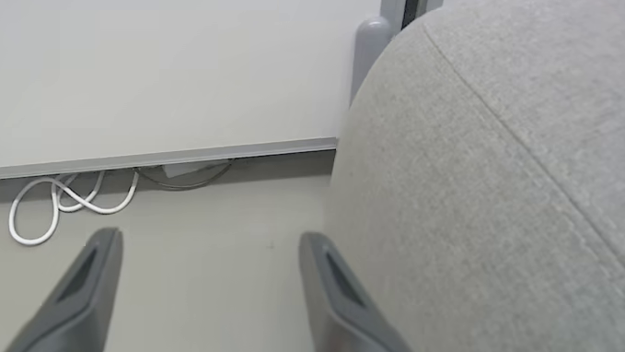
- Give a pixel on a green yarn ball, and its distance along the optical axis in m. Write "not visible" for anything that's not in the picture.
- not visible
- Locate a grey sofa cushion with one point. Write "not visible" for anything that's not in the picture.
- x=596, y=216
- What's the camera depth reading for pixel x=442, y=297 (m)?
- 0.182 meters
